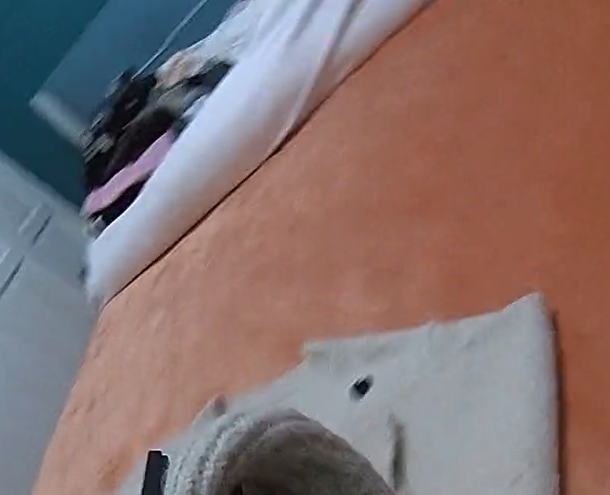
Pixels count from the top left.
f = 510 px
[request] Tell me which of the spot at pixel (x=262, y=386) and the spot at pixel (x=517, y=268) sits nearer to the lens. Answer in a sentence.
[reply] Measured from the camera, the closer of the spot at pixel (x=262, y=386) and the spot at pixel (x=517, y=268) is the spot at pixel (x=517, y=268).
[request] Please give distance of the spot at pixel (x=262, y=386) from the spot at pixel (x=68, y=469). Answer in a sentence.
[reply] The actual distance between the spot at pixel (x=262, y=386) and the spot at pixel (x=68, y=469) is close to 461 millimetres.
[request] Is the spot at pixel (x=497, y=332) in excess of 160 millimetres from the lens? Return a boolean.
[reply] True
